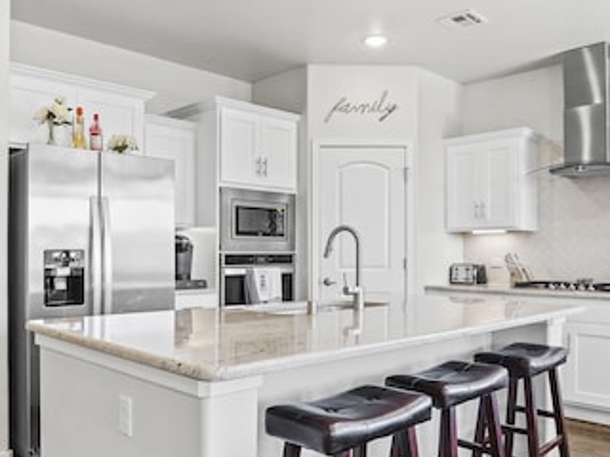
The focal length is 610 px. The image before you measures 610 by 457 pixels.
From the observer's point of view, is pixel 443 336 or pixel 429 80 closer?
pixel 443 336

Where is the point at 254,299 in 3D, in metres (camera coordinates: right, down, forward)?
(-0.37, 0.54, 4.56)

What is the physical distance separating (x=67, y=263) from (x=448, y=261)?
10.5 feet

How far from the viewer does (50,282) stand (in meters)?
3.42

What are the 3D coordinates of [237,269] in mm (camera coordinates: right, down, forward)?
(-510, 322, 4729)

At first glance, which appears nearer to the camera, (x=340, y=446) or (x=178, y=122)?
(x=340, y=446)

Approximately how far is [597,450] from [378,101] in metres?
3.08

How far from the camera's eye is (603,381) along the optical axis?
3.99m

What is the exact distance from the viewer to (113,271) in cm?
364

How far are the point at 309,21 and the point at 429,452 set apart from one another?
2879 millimetres

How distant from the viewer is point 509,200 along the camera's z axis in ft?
15.9

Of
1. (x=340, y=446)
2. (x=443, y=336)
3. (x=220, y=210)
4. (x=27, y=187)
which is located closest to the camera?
(x=340, y=446)

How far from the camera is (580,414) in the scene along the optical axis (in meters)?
4.16

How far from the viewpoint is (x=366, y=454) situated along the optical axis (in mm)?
2192

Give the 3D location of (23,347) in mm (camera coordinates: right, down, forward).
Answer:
(-1512, 650, 3368)

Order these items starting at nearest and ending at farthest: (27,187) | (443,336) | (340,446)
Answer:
(340,446), (443,336), (27,187)

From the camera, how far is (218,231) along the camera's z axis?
4670 millimetres

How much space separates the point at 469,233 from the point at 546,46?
5.51ft

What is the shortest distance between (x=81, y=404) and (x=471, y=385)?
129cm

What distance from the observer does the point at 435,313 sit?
2498mm

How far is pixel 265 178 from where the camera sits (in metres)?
4.92

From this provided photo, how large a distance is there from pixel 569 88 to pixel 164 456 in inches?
164

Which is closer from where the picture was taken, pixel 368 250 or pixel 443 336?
pixel 443 336
